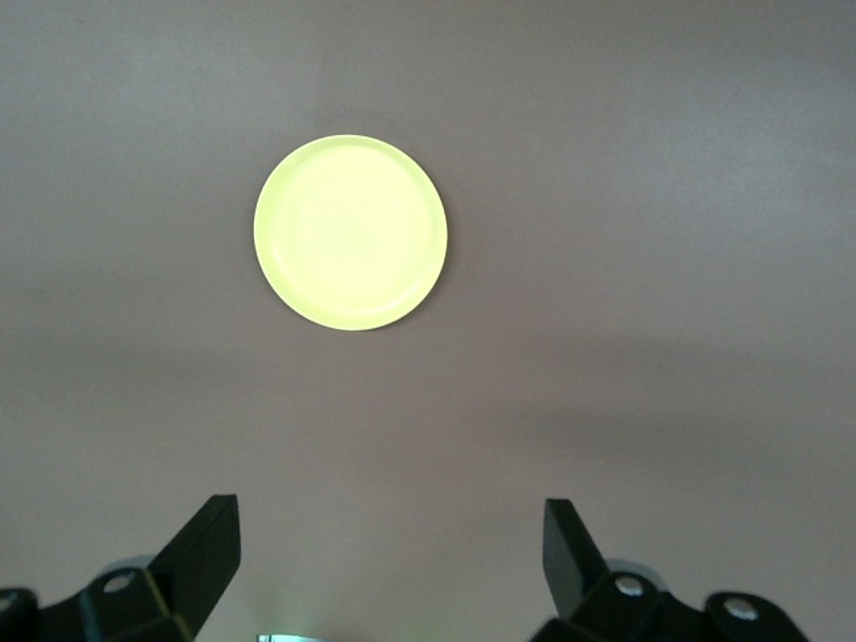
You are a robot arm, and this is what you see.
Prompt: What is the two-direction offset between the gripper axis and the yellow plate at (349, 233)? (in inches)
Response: In the gripper frame, pointing the fingers straight at the yellow plate at (349, 233) calls for a shift of 2.6 inches to the left and 4.2 inches up.

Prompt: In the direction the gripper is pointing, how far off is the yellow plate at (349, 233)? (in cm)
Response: Close to 36.1 centimetres.

